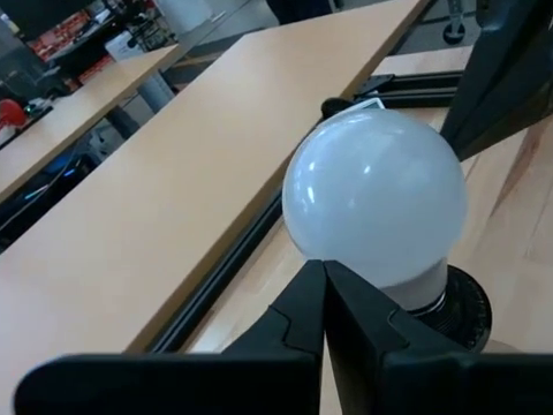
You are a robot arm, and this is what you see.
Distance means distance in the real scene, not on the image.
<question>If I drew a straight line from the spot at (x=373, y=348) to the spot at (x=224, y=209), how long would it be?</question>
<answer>around 629 mm</answer>
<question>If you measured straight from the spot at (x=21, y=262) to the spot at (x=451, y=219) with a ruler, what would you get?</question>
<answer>around 1089 mm</answer>
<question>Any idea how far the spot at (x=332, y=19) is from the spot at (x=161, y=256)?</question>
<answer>around 912 mm</answer>
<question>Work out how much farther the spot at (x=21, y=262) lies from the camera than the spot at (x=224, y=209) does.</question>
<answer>around 267 mm</answer>
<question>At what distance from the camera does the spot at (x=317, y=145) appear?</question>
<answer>around 127 mm</answer>
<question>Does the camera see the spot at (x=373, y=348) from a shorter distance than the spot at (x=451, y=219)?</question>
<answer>yes</answer>
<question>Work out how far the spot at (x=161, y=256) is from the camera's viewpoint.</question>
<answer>around 670 mm</answer>
